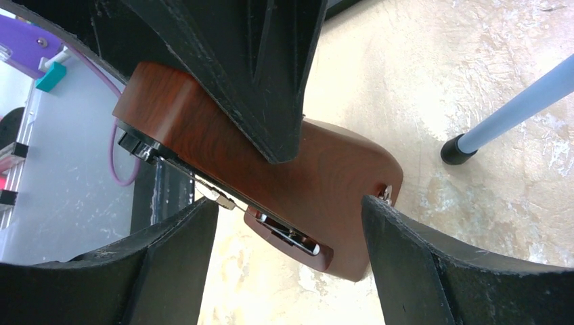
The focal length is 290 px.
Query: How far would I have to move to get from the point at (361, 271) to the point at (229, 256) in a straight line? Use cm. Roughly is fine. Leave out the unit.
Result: 15
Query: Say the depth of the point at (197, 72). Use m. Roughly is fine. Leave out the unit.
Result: 0.09
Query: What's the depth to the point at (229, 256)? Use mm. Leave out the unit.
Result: 313
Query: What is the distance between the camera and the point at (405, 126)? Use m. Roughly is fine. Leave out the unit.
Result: 0.26
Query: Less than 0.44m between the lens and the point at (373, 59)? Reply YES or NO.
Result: YES
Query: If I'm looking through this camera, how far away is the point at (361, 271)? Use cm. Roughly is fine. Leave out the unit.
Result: 23
